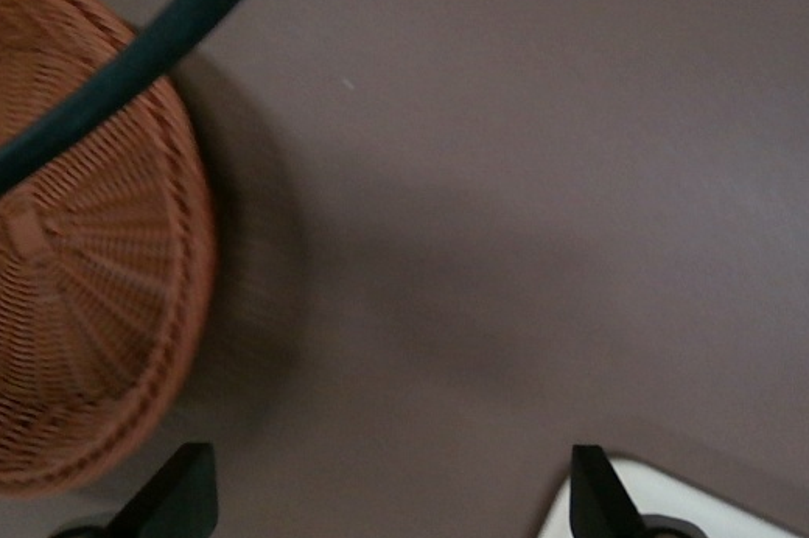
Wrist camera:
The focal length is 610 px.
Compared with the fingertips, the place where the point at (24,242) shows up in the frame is higher.
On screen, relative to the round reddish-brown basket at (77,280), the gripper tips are lower.
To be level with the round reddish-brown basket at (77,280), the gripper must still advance 19.8 centimeters.
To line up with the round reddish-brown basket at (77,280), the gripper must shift left.
